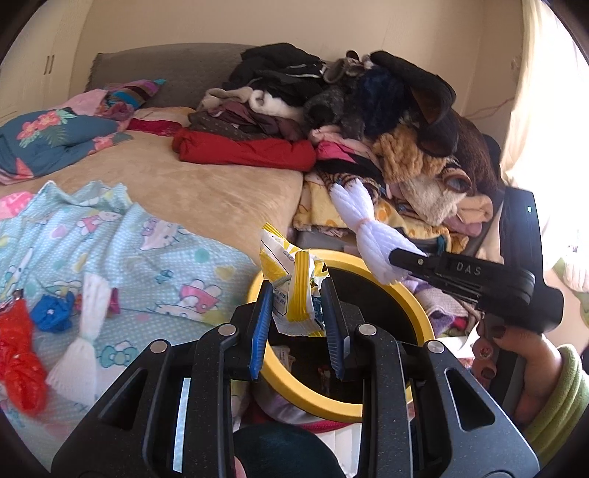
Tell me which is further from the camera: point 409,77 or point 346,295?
point 409,77

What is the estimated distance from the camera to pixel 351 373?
6.3 centimetres

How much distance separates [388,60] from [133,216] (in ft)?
3.311

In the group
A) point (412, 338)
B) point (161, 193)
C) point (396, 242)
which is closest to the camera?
point (396, 242)

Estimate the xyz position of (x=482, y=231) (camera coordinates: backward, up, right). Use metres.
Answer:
(-0.730, 0.013, 0.813)

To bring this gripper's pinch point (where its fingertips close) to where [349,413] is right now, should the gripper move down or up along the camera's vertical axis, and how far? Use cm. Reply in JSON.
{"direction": "down", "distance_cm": 13.0}

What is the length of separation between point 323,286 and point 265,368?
0.132 meters

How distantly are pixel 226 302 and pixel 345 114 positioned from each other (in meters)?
0.761

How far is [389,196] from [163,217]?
2.594 feet

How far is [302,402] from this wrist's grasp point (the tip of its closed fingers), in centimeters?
12.1

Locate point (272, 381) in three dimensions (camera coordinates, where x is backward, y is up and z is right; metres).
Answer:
(-0.178, -0.137, -0.020)

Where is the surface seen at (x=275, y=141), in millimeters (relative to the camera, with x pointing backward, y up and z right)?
(-788, 345, -71)

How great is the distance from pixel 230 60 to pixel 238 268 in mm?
1407

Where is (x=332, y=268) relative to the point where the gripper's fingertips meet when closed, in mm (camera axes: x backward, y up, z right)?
(-248, -24, 65)

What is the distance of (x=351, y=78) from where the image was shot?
2.519 ft

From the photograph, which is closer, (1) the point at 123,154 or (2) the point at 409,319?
(2) the point at 409,319

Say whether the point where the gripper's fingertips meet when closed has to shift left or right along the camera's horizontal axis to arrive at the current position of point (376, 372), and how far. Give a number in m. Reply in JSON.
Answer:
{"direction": "right", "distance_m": 0.024}

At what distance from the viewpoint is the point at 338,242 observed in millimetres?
864

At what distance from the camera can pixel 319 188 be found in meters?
0.835

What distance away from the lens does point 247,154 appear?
727mm

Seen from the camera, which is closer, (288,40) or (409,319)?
(409,319)

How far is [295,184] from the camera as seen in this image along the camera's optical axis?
79.1 centimetres

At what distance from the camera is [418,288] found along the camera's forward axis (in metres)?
0.566

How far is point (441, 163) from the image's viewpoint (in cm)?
66.2

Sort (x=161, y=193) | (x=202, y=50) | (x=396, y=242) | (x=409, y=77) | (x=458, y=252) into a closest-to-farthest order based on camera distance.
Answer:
(x=396, y=242)
(x=161, y=193)
(x=409, y=77)
(x=458, y=252)
(x=202, y=50)

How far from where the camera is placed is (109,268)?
9.39 inches

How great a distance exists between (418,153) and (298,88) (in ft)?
1.691
